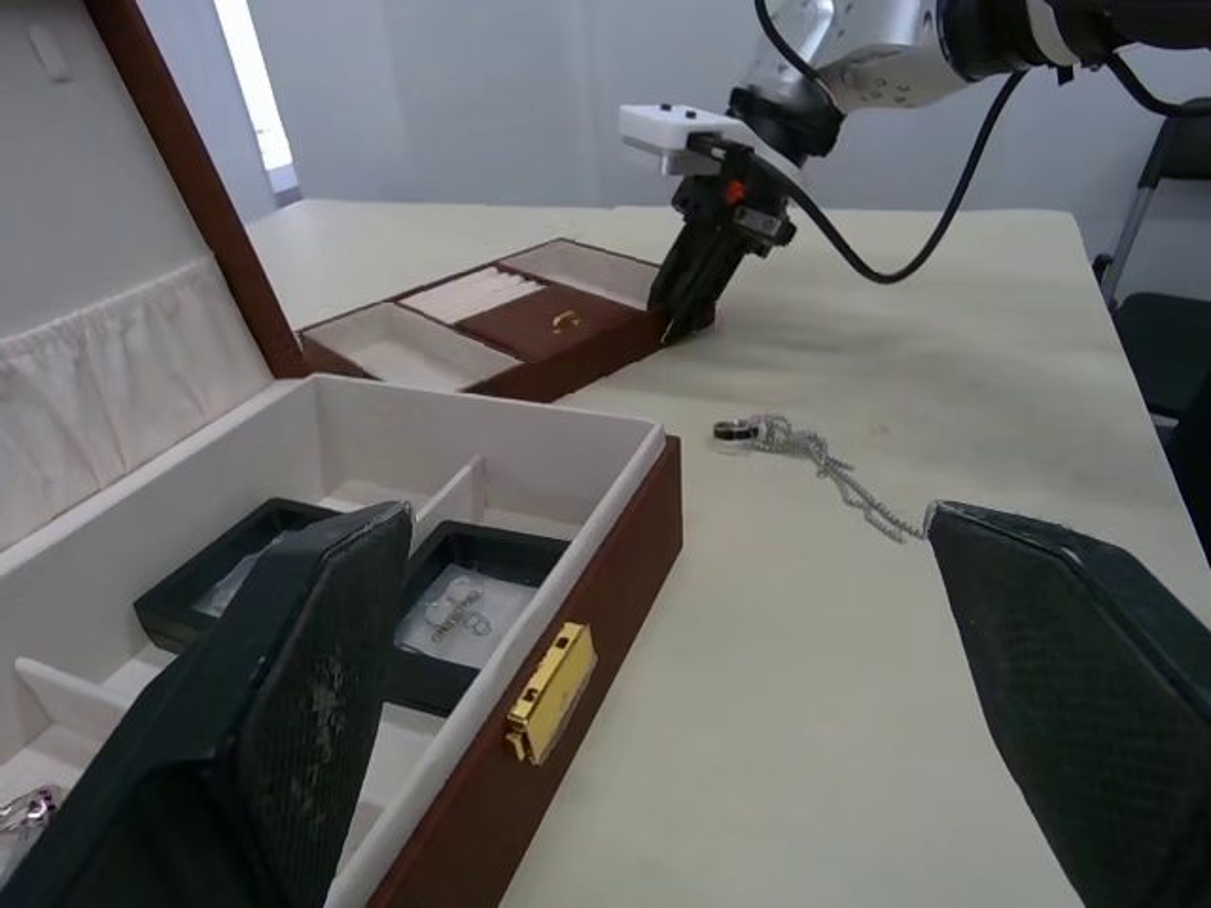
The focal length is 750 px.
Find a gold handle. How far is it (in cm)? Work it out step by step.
Location: (540, 714)
Edge pixels: (517, 758), (585, 627)
Size in pixels = √((585 − 517)² + (758 − 627)²) = 148 px
True size ≈ 3.6 cm
Distance = focal length × true size ÷ size in pixels = 750 × 3.6 ÷ 148 = 18.2 cm
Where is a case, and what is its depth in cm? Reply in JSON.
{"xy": [161, 405], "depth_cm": 28.4}
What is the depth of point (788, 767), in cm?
20.7
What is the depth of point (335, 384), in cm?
30.9
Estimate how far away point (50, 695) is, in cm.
22.1
